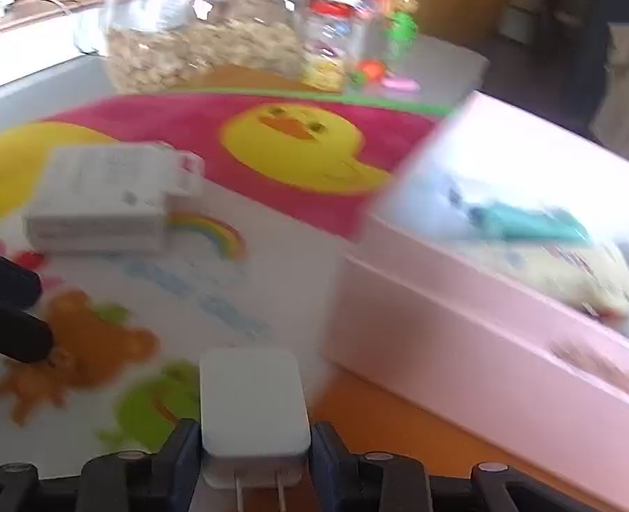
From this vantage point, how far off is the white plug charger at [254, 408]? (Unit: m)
about 0.131 meters
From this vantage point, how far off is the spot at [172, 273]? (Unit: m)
about 0.233 meters
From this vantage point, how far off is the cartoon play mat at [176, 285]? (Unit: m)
about 0.227 meters
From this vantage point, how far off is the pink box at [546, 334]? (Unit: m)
about 0.155 meters
